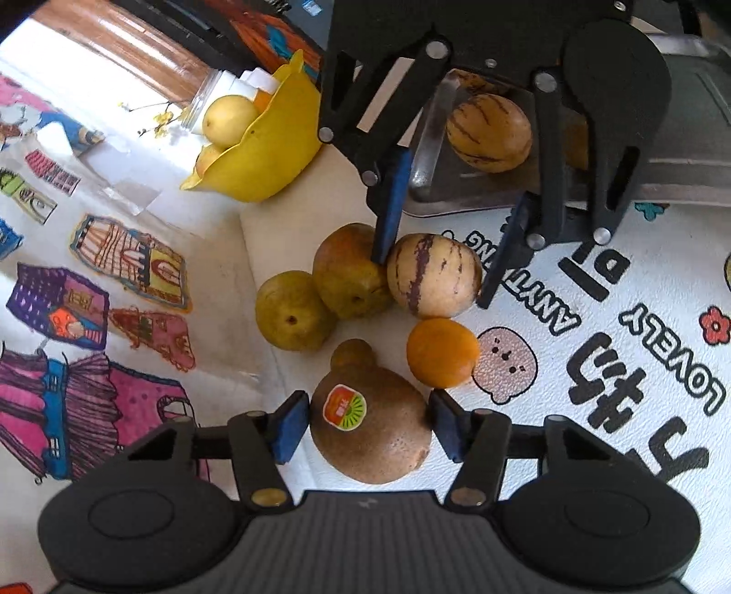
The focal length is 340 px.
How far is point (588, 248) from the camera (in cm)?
14.4
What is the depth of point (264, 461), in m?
0.08
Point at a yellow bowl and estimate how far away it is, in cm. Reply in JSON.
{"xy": [280, 141], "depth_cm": 30.9}
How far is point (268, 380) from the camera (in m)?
0.23
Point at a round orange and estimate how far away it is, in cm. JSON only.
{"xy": [442, 351], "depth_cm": 14.7}
